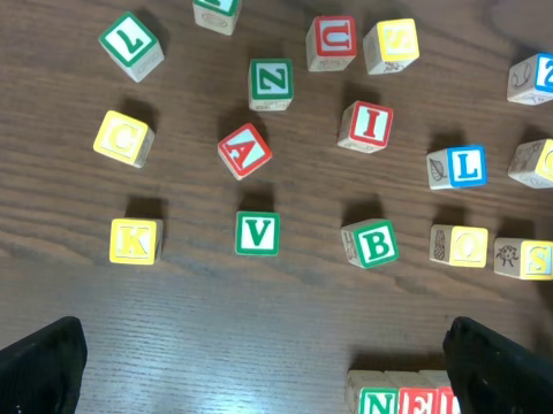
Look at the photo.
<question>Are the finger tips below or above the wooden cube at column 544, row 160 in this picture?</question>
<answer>Below.</answer>
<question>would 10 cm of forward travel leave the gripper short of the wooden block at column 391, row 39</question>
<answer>Yes.</answer>
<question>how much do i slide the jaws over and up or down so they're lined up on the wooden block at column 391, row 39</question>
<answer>Right: 9.6 cm / up: 6.3 cm.</answer>
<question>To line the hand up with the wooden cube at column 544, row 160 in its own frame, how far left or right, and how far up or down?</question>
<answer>Right: 22.1 cm / down: 2.2 cm.</answer>
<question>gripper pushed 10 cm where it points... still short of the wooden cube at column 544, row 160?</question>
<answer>Yes.</answer>
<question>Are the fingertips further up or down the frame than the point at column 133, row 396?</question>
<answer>Up.</answer>
